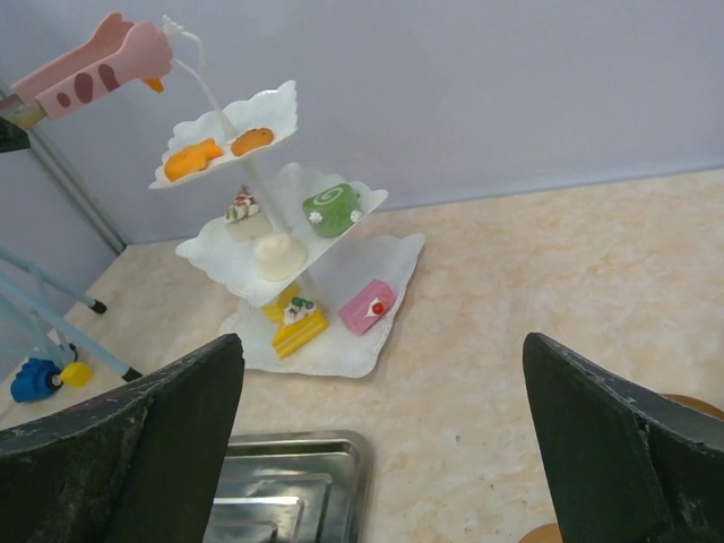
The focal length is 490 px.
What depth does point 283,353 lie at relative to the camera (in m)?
0.603

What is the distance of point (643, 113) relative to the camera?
619mm

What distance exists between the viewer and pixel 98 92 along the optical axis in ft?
1.262

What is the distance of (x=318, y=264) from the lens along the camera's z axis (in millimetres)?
730

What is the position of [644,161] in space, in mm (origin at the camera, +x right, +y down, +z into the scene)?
(396, -155, 657)

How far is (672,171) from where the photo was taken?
65.7cm

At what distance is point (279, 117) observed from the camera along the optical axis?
0.496 meters

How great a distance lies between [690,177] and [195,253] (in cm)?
64.2

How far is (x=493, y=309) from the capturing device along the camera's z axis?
0.560m

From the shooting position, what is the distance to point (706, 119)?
0.602 m

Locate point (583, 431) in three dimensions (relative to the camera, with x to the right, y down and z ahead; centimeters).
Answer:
(4.7, 3.4, 10.0)

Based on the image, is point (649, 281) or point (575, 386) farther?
point (649, 281)

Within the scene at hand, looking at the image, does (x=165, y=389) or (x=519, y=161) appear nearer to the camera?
(x=165, y=389)

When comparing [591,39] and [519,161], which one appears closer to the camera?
[591,39]

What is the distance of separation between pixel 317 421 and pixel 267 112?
0.328 m

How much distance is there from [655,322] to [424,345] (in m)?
0.241

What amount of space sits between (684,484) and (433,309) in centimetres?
53.0
